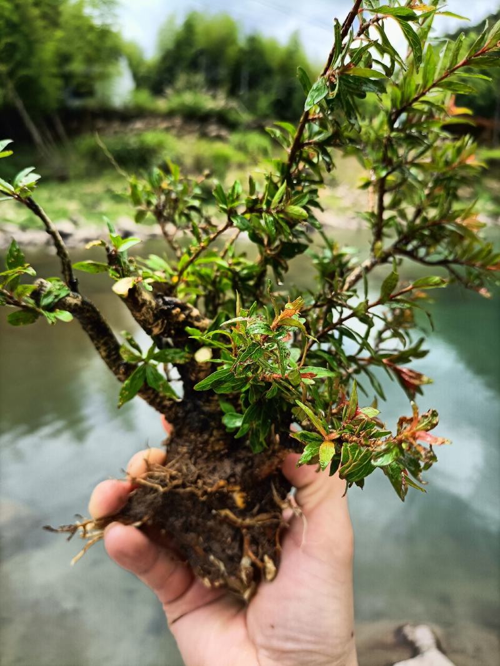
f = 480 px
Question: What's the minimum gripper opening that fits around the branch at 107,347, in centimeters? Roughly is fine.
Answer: approximately 1 cm

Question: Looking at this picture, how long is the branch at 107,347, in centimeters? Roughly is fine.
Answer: approximately 8 cm

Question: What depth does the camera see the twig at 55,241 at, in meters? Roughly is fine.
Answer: approximately 0.17 m

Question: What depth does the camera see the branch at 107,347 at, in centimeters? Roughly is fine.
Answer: approximately 21 cm

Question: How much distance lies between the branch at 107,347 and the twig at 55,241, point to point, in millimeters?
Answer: approximately 53 mm

